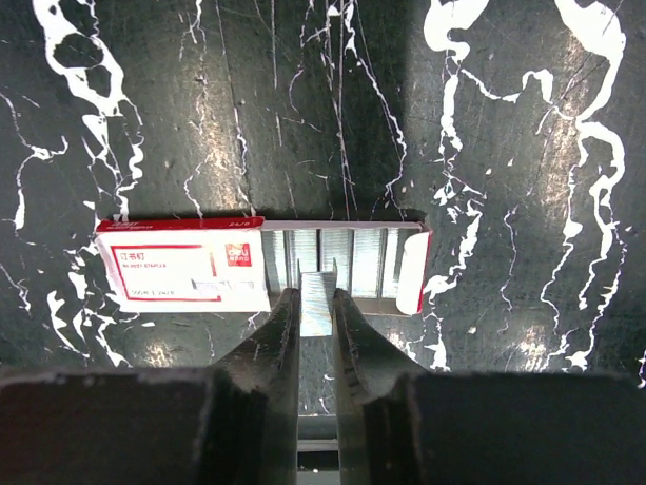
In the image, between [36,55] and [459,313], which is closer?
[36,55]

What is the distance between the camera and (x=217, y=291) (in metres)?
0.17

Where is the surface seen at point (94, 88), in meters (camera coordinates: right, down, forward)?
(-0.083, -0.056, 0.150)

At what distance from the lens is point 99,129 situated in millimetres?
156

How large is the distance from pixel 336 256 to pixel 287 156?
44 mm

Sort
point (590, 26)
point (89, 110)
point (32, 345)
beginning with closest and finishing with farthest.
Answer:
point (590, 26) < point (89, 110) < point (32, 345)

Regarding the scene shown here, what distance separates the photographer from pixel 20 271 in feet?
0.61

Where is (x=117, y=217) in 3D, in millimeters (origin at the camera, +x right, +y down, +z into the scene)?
(-86, -10, 172)

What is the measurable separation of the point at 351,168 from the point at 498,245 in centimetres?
6.8

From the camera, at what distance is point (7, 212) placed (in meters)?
0.17

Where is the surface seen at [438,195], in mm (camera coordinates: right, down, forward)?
(45, -18, 159)

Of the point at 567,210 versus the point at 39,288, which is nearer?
the point at 567,210

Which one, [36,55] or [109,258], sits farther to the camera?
[109,258]

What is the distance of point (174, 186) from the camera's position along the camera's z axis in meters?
0.16

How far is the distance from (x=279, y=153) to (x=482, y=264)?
94 millimetres

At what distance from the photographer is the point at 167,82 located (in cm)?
14.7

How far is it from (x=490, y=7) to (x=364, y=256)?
0.10 metres

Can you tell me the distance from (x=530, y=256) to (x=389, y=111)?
0.276 ft

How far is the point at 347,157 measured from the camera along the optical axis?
15.5cm

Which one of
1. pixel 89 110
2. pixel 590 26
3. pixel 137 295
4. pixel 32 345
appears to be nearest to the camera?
pixel 590 26

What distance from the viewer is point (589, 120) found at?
0.473 ft

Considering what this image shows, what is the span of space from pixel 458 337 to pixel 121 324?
0.16 m

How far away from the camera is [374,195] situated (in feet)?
0.53
